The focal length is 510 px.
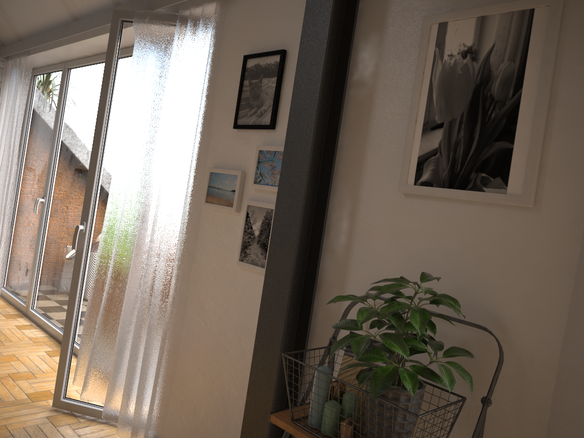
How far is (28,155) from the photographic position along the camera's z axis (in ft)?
16.1

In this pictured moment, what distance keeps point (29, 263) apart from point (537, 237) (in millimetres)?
4447

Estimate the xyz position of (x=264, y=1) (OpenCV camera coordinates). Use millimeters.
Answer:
(-123, -873, 2249)

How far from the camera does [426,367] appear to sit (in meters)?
1.23

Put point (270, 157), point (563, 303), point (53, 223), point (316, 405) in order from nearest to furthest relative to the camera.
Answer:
point (563, 303) → point (316, 405) → point (270, 157) → point (53, 223)

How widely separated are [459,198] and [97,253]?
2035 mm

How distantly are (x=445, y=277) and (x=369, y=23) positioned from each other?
0.94 meters

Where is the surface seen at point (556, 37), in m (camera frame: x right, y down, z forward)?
(0.71, -0.43, 1.35)

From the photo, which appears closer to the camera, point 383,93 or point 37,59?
point 383,93

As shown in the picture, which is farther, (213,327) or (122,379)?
(122,379)

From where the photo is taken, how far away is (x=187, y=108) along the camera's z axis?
2.49 meters

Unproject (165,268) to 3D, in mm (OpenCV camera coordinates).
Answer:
(-618, 347, 2459)

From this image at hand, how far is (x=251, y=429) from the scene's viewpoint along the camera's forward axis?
176 cm

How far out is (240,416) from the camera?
2.06 meters

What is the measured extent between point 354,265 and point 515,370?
1.96 ft

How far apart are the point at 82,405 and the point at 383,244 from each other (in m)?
2.06

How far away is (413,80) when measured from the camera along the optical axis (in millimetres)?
1664

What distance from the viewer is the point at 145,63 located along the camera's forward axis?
271 centimetres

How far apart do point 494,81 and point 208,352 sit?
161cm

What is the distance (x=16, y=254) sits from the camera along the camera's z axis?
4842 mm

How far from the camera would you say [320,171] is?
6.04ft

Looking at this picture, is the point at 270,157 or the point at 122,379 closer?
the point at 270,157

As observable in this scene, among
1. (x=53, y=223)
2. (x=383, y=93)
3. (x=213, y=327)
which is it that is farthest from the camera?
(x=53, y=223)
